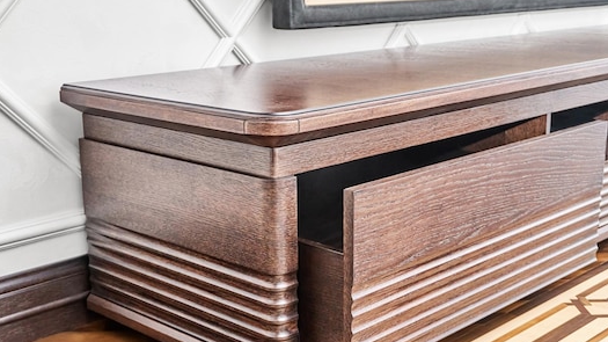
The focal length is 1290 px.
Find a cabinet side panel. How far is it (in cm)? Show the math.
Location: (193, 205)
Edge pixels: (82, 171), (295, 238)
Size in the image = √((295 - 82)² + (238 - 171)²) = 223 px
True size ≈ 37.6 cm
Distance from the camera = focal length × true size / size in the image = 1290 × 37.6 / 223 = 217.5 cm
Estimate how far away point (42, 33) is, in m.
2.321
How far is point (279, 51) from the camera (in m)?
2.751
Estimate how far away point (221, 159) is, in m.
2.099
